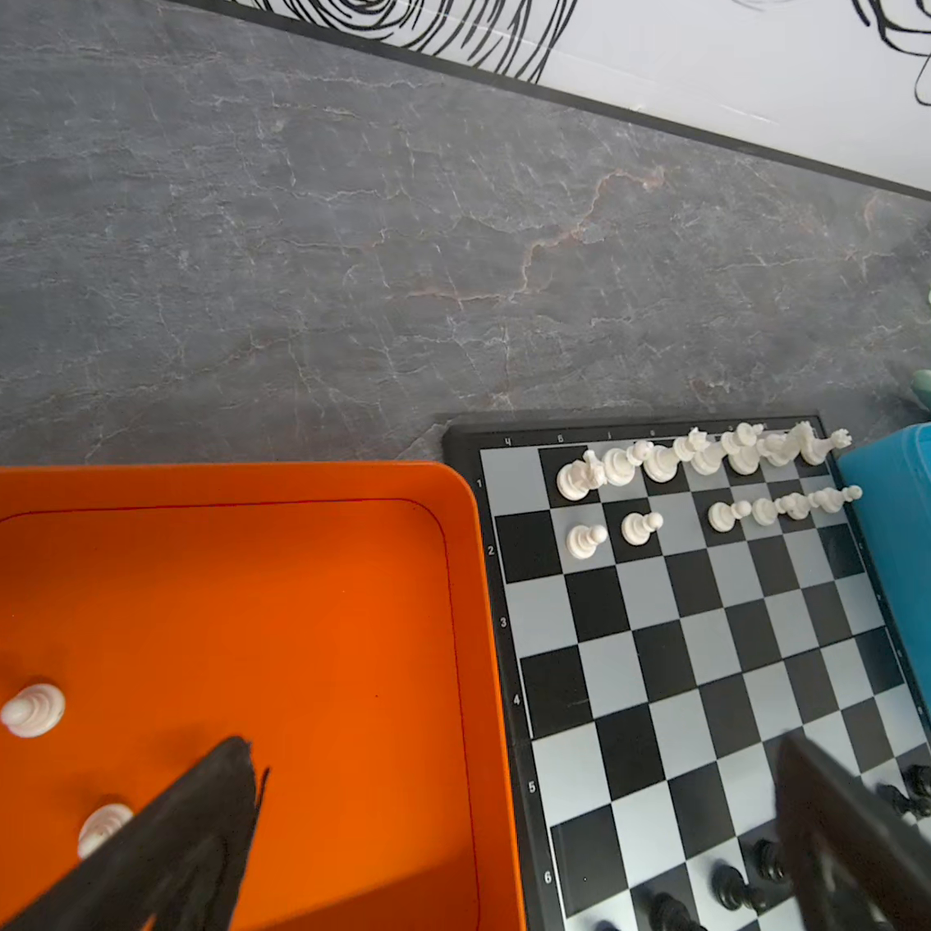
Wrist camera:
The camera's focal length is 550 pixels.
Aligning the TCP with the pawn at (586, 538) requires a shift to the right.
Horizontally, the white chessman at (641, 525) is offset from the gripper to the right.
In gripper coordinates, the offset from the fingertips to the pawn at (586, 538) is 1 inch to the right, 3 inches down and 6 inches forward.
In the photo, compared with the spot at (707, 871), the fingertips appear higher.
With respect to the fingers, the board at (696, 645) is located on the right.
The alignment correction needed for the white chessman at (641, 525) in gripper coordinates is 3 inches to the right and 3 inches down.
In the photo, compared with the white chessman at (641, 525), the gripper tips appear lower.
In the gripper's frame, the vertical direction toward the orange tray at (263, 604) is down.
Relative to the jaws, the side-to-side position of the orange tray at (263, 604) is 4 inches to the left.
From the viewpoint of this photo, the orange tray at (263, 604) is 9 inches away.
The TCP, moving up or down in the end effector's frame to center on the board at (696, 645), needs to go 5 inches down.
